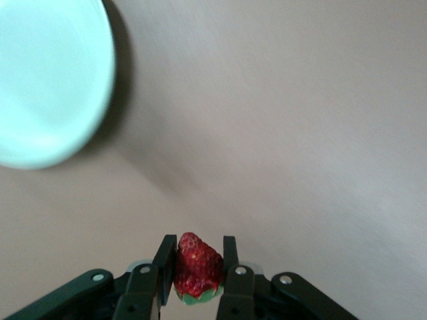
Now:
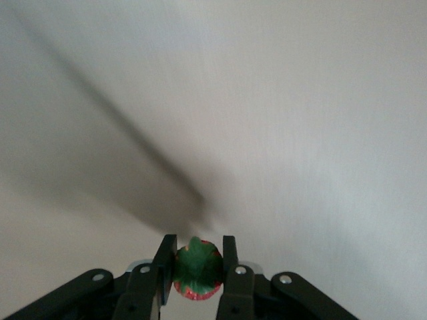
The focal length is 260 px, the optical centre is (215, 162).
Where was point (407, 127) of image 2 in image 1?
out of view
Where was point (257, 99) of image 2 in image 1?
[366, 277]
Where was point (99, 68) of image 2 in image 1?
[263, 258]
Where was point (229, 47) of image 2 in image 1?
[347, 247]
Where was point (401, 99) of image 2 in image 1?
out of view
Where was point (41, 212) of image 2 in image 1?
out of view
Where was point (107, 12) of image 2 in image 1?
[270, 229]
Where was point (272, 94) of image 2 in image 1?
[377, 274]
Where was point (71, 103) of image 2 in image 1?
hidden
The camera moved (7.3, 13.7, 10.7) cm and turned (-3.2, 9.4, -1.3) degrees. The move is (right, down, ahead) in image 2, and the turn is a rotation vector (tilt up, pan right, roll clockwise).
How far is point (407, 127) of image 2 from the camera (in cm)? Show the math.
Same point in image 1: out of view, so can't triangulate
Estimated depth ≈ 17.1 cm
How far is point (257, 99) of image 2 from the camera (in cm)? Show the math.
Same point in image 1: (366, 277)
Lens distortion: small
Corrected for the turn = (366, 277) rotated by (3.2, -9.4, 1.3) degrees = (309, 255)
Parallax in y = 255 - 99 = 156 px
Pixels from centre = 255 - 162 = 93 px
Depth = (focal length * move down - pixels from centre * move ahead) / parallax = (260 * 13.7 - 93 * 10.7) / 156 = (3562 - 995.1) / 156 = 2566.9 / 156 = 16.5 cm
